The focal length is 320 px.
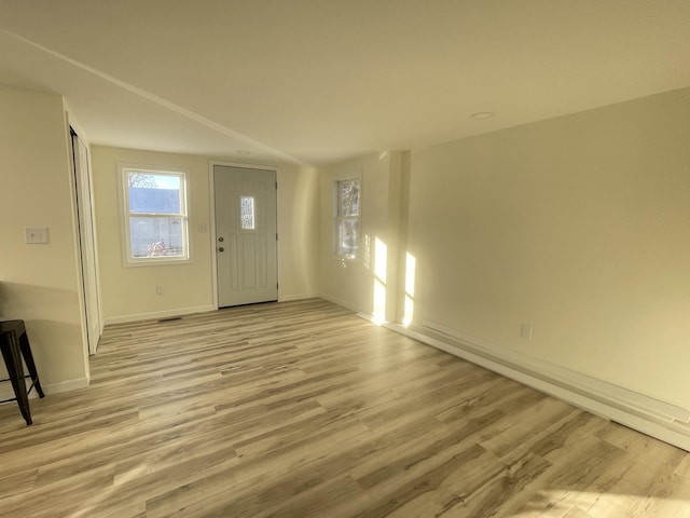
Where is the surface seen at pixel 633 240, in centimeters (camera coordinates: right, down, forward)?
(202, -13, 226)

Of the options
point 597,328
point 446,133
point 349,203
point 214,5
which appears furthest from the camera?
point 349,203

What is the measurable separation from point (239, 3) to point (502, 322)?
10.2 feet

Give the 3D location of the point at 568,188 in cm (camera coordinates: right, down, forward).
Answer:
(178, -56, 256)

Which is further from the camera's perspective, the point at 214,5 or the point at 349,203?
the point at 349,203

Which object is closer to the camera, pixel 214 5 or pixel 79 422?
pixel 214 5

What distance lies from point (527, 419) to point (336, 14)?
2626mm

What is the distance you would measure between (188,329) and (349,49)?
11.6 ft

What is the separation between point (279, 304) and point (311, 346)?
184 cm

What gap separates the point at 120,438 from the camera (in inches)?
77.4

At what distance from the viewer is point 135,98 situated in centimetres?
236

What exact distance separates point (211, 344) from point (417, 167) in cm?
309

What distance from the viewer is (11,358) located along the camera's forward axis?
201 cm

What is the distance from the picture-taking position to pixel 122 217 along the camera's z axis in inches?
159

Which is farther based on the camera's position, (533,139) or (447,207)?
(447,207)

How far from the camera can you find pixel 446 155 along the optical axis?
11.6 ft

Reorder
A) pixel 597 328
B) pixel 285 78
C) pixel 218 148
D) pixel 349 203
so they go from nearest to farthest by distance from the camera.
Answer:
pixel 285 78 → pixel 597 328 → pixel 218 148 → pixel 349 203

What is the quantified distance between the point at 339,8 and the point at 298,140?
2.31m

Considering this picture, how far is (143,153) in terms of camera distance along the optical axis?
407 centimetres

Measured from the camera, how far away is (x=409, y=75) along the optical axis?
6.35 ft

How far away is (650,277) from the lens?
7.18ft

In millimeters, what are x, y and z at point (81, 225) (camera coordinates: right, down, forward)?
(-2315, -298, 2824)

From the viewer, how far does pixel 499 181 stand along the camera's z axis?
9.97 ft
